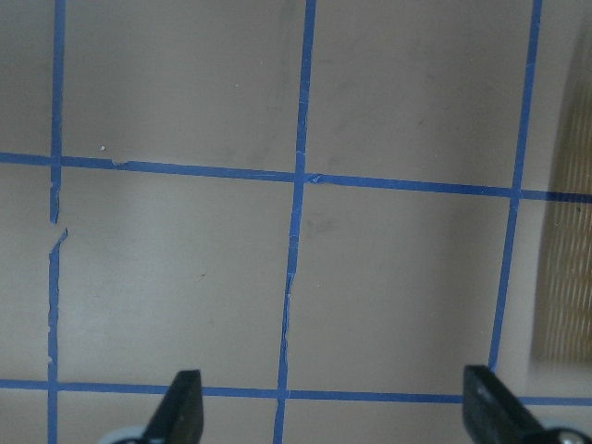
[request] Along the viewing direction, how far away is the point at (190, 127) in cm? Tell me briefly.
[reply] Approximately 43.2 cm.
[request] At what distance from the camera does the point at (507, 75) appear in cm? Tell me briefly.
[reply] It's roughly 45.0 cm from the lens.
[request] how far apart the point at (404, 308) and the point at (309, 203)
I need it in cm. Tell me briefly.
[reply] Looks like 15.7 cm.
[request] Depth reading at the point at (309, 203) in cm? Tell me briefly.
[reply] Looks like 45.0 cm.
[request] In this picture, how far from the camera is the point at (404, 308) in cm? Tell me briefly.
[reply] About 47.2 cm from the camera.
